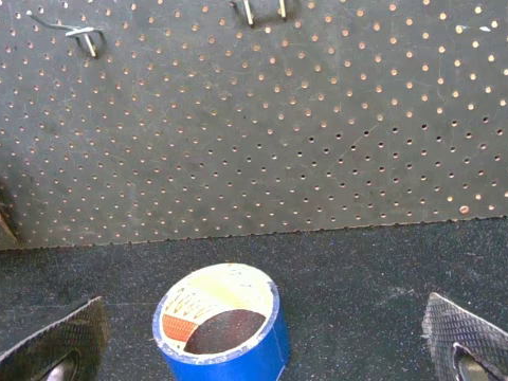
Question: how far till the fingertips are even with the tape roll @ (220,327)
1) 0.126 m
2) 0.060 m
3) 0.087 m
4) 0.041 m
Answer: 1) 0.126 m

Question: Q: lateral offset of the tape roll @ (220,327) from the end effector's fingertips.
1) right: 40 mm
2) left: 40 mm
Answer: 2) left: 40 mm

